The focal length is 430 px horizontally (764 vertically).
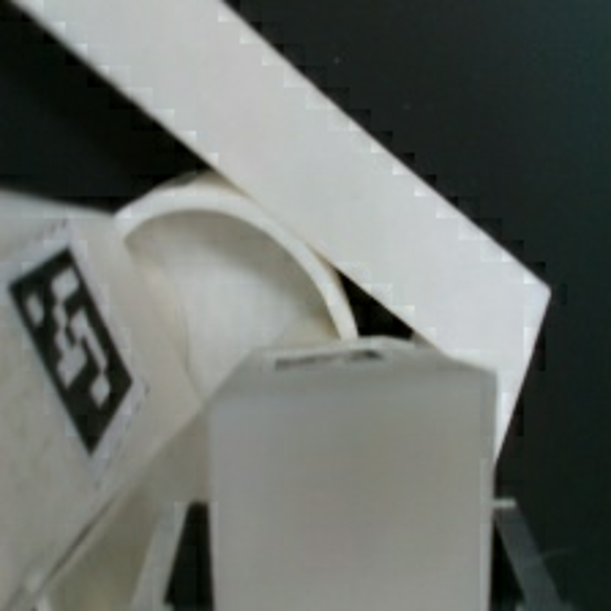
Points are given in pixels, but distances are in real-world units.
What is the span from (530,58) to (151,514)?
0.475ft

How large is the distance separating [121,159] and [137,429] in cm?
6.6

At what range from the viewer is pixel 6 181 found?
0.13 m

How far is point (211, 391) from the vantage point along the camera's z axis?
0.448 feet

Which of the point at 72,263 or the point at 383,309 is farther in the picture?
the point at 383,309

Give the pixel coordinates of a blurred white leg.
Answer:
[355, 478]

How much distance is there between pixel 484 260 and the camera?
0.364 feet

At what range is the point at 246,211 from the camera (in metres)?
0.11

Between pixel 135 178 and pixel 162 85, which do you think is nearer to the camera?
pixel 162 85

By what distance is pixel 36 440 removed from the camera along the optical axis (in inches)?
2.43

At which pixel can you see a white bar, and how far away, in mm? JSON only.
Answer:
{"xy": [355, 165], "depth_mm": 106}

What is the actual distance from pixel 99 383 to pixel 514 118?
124mm

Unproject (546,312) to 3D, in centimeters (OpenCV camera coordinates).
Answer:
(8.0, 0.2, 14.5)

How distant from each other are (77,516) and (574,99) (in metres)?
0.15

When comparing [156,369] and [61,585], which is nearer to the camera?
[156,369]

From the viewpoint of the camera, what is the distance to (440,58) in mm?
132

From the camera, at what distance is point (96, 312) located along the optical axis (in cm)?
8.7

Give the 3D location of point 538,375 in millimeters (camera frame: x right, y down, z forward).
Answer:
(79, 14, 149)

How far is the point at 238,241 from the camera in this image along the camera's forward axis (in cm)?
12.8

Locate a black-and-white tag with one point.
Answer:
(69,334)
